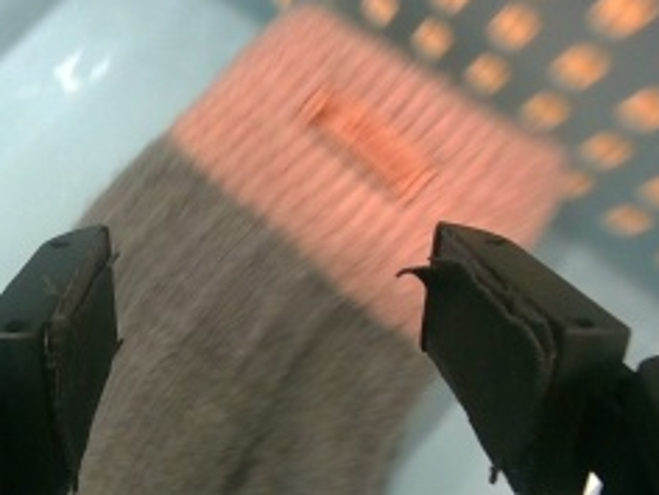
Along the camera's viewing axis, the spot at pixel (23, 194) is 7 in out.
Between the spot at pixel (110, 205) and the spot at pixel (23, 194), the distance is 1 in.
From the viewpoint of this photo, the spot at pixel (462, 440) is 7 in away.
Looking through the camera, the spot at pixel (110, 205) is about 7 in away.
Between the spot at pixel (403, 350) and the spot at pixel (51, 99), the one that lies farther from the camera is the spot at pixel (51, 99).
